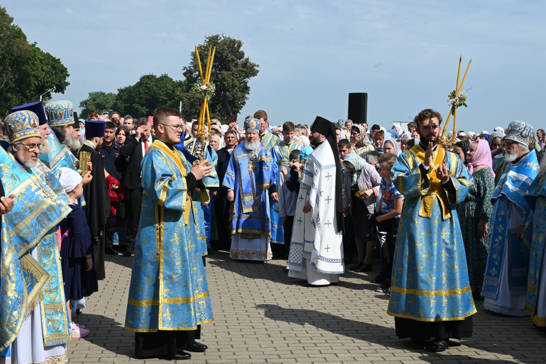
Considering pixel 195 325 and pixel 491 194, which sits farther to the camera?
pixel 491 194

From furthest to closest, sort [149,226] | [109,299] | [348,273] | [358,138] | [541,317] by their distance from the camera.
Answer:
1. [358,138]
2. [348,273]
3. [109,299]
4. [541,317]
5. [149,226]

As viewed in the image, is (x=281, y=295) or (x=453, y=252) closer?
(x=453, y=252)

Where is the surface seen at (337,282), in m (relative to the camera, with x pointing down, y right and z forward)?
(1.46, 0.94, 8.86)

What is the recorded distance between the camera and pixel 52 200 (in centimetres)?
477

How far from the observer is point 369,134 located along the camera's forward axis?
58.5 feet

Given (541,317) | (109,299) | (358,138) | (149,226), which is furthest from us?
(358,138)

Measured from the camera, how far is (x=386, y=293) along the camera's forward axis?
8.21 meters

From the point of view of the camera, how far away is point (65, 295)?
5759 millimetres

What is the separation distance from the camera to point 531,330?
6.64m

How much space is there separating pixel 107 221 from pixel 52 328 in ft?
11.9

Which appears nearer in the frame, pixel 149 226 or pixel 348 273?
pixel 149 226

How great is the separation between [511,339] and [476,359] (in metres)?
0.91

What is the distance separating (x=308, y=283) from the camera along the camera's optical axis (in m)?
8.80

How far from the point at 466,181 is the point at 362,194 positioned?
11.0 feet

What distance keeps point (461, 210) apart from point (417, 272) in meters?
2.65

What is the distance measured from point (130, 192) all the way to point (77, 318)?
433 cm

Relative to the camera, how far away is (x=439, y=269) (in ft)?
18.8

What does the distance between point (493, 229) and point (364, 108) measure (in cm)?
1273

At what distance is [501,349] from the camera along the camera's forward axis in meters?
5.90

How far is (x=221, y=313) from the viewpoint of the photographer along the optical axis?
7.05 metres

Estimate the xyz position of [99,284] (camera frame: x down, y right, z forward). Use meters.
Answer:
(1.43, -2.43, 8.47)

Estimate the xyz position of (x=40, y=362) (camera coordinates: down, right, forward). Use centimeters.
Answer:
(141, -182, 473)
